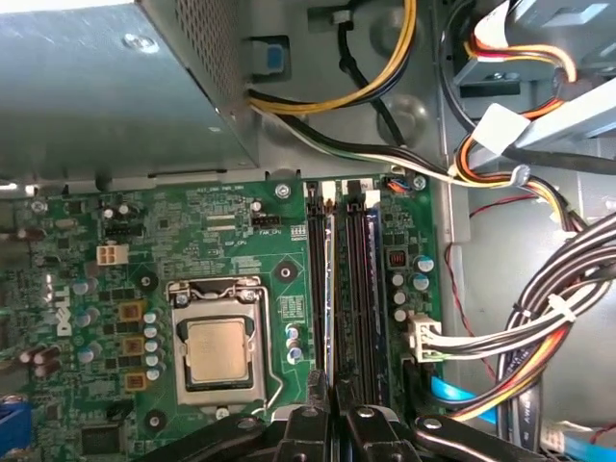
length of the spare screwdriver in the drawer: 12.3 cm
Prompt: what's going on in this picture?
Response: a black gripper is reaching into an open computer case, over a circuit board with a processor, memory slots and bundles of cables.

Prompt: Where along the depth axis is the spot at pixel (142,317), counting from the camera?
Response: ~202 millimeters

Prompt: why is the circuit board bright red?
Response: it isn't red, it's green

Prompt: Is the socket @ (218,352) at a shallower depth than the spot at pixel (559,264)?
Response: no

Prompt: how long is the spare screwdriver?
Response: 12.3 cm

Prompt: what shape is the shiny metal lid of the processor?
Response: roughly square

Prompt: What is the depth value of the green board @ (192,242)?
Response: ~204 millimeters

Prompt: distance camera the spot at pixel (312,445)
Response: ~85 millimeters

